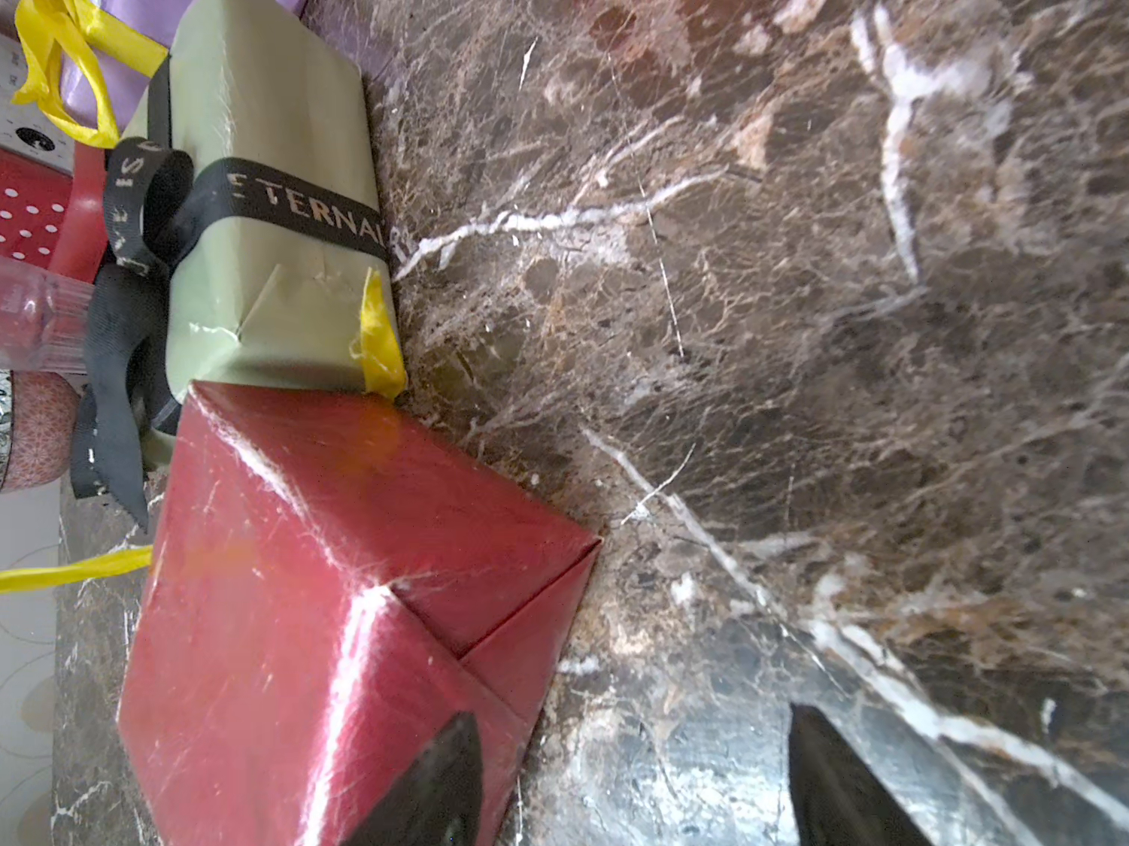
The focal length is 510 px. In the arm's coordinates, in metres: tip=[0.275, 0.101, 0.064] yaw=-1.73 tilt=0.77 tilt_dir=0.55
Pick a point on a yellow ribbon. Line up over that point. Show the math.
Yellow ribbon: at (67, 35)
Going straight down, the gripper lands at: (742, 657)
Error right in the image: about -0.329 m
Error up in the image: about 0.264 m
Image right, in the arm's axes = (cos(yaw), sin(yaw)) = (cos(-1.73), sin(-1.73)) = (-0.159, -0.987)
Image up, in the arm's axes = (-sin(yaw), cos(yaw)) = (0.987, -0.159)
Move = error right * image right + error up * image up = -0.329 * (-0.159, -0.987) + 0.264 * (0.987, -0.159) = (0.313, 0.283) m
Target = tip + move = (0.275, 0.101) + (0.313, 0.283) = (0.588, 0.384) m
Length of the move = sqrt(0.313^2 + 0.283^2) = 0.422 m
Lined up already (within 0.02 m)? 0.422 >= 0.02, so no
